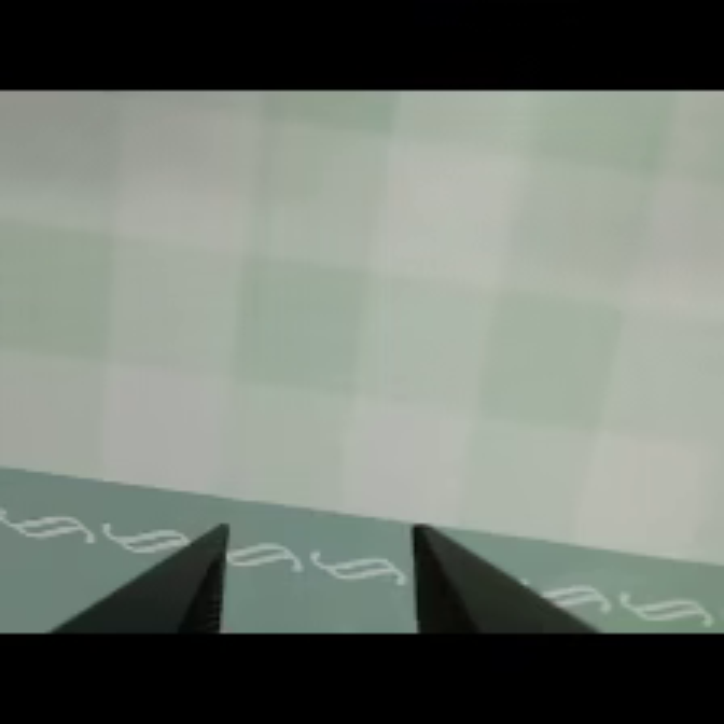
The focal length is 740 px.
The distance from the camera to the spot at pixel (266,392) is 25.3 cm.
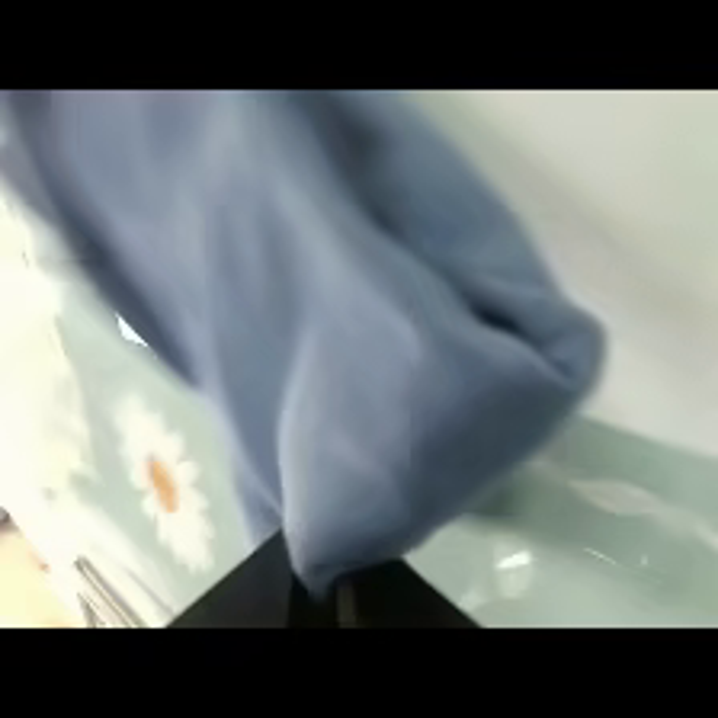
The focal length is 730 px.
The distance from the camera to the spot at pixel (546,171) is 16.3 cm.
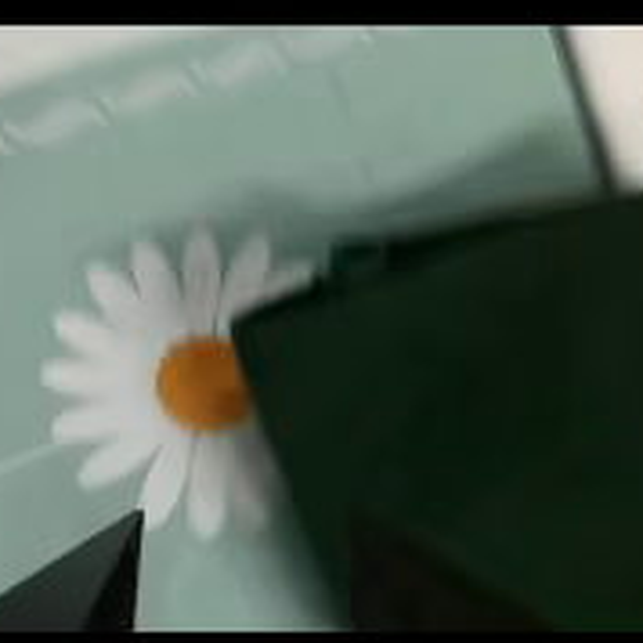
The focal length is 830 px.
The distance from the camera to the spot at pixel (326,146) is 34.3 cm.
